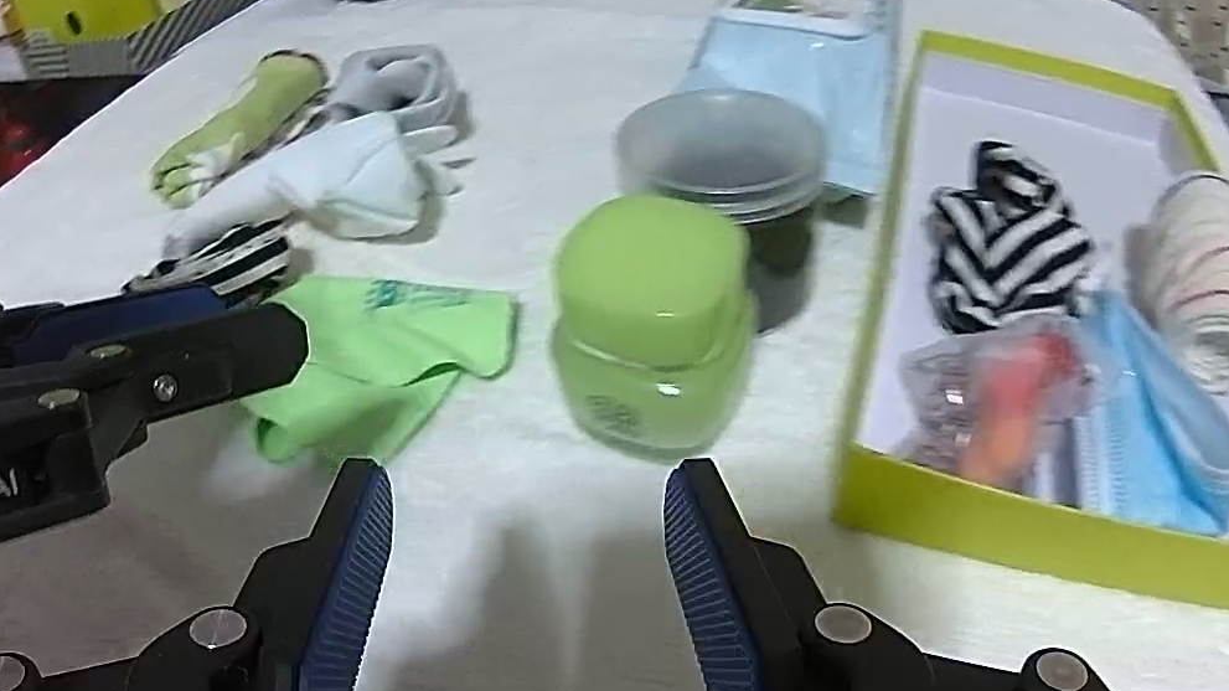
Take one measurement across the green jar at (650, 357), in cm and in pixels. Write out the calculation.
Actual size ≈ 7.0 cm
Endpoints: (645, 450), (660, 196)
Size in the image = √((660 − 645)² + (450 − 196)²) = 254 px
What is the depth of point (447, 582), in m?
0.193
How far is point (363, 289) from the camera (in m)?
0.288
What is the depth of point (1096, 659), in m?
0.136
